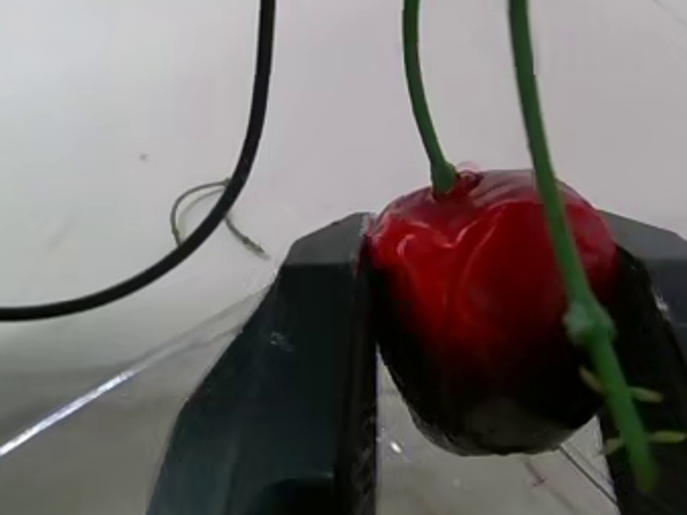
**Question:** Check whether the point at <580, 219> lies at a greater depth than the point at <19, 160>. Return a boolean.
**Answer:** False

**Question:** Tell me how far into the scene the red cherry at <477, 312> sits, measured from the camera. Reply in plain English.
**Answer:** I'd estimate 2.8 inches.

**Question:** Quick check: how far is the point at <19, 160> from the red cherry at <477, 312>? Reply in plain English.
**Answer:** Close to 14.4 inches.

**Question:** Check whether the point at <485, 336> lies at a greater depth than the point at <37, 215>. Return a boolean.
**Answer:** False

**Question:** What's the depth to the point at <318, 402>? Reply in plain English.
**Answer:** Roughly 2.6 inches.

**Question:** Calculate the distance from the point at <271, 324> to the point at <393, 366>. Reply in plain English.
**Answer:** Around 0.7 inches, point to point.

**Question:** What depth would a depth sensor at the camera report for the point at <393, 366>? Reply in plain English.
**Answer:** Roughly 3.4 inches from the viewpoint.

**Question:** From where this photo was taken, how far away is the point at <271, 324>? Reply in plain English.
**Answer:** Roughly 2.9 inches from the viewpoint.

